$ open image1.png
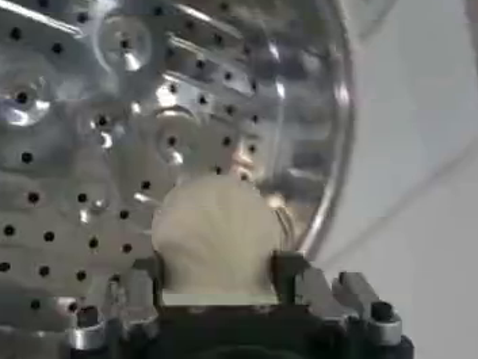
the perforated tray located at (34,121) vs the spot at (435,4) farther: the spot at (435,4)
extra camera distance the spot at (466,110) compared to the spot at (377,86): 115 millimeters
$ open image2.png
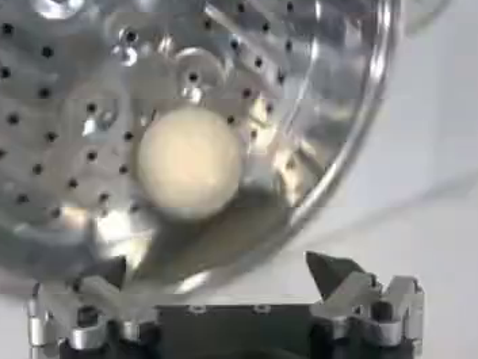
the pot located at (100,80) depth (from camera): 267 millimeters
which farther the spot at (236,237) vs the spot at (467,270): the spot at (467,270)
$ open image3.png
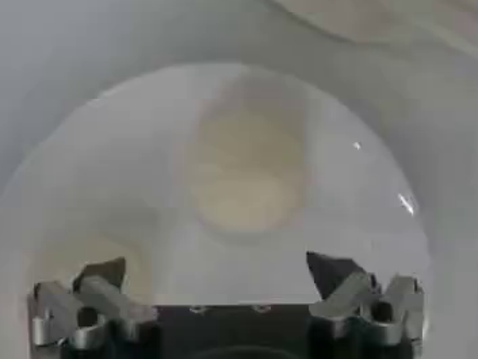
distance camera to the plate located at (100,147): 261 millimeters
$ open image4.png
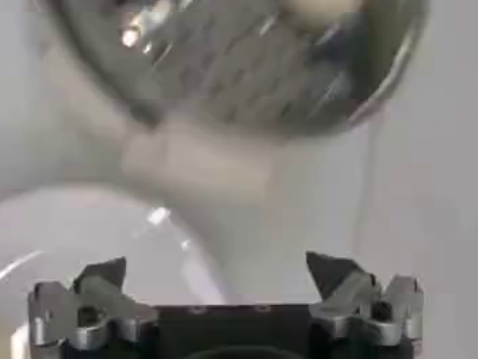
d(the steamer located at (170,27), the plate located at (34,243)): 229 millimeters
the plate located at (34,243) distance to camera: 390 millimeters
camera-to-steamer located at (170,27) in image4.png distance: 318 millimeters
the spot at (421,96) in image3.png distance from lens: 360 millimeters
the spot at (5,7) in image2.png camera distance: 228 millimeters
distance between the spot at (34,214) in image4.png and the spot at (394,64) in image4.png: 326 millimeters
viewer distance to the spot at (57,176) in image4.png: 411 millimeters
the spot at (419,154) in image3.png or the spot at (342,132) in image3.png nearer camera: the spot at (342,132) in image3.png
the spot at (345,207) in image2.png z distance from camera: 630 millimeters
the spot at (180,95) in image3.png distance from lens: 271 millimeters
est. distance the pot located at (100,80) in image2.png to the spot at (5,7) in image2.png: 66 millimeters
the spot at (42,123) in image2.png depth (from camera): 259 millimeters
